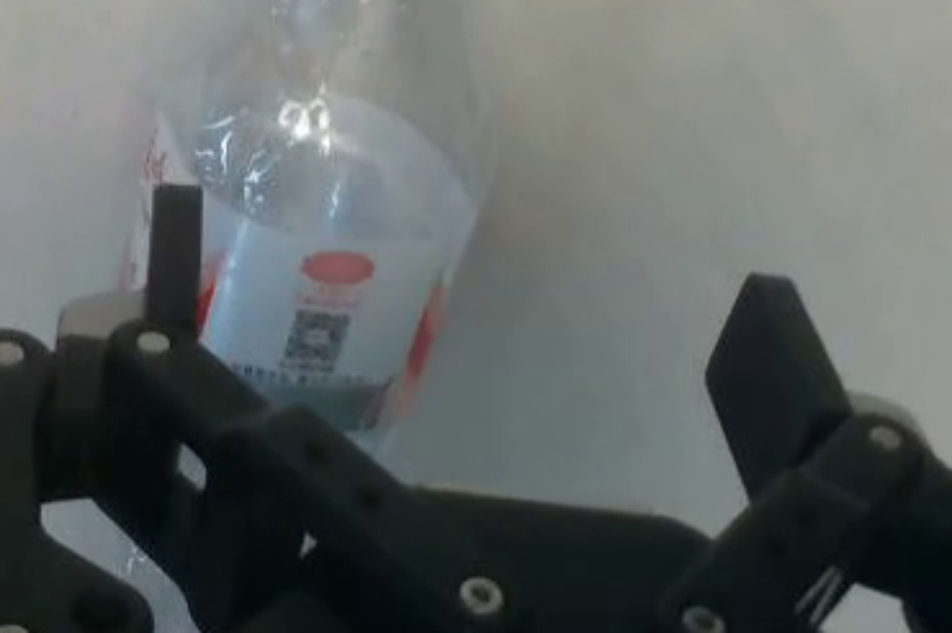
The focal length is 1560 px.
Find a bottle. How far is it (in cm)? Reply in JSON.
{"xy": [328, 178], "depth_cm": 28.2}
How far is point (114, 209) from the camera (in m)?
0.35
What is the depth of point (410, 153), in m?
0.28
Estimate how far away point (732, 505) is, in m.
0.42
